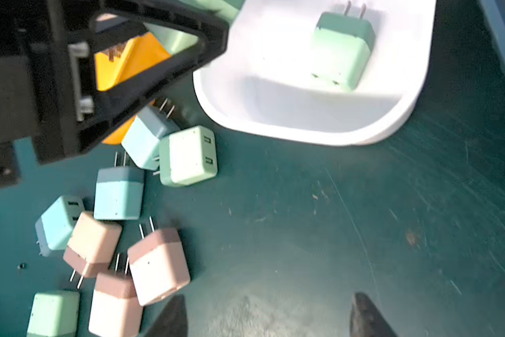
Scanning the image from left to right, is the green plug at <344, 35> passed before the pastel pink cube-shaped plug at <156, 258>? No.
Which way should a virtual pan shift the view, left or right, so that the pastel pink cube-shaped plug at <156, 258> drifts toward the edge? Right.
